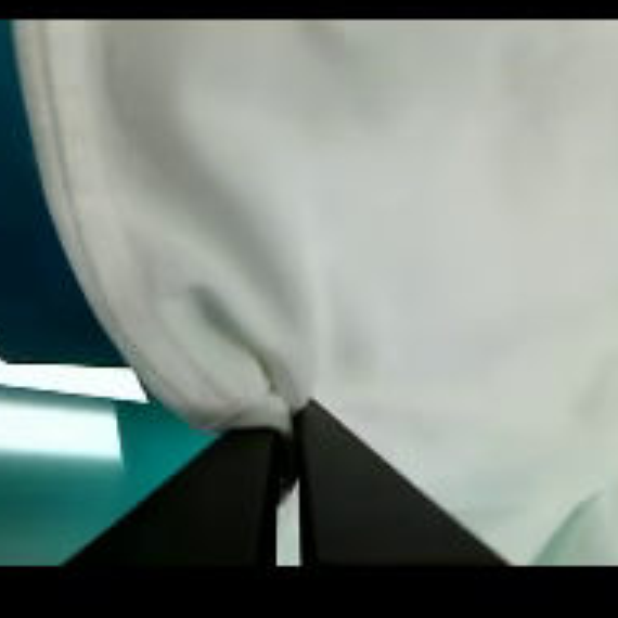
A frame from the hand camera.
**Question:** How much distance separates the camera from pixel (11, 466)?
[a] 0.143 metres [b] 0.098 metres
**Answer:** [a]

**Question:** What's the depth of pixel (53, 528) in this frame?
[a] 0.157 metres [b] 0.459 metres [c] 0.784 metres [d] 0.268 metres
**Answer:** [a]

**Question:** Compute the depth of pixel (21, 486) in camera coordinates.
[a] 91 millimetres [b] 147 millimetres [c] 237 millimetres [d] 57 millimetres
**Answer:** [b]

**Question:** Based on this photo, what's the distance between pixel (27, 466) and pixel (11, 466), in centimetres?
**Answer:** 0.3 centimetres

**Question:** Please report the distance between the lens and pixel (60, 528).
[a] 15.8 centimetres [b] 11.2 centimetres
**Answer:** [a]

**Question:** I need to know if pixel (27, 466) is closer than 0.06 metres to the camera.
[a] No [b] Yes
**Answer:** [a]

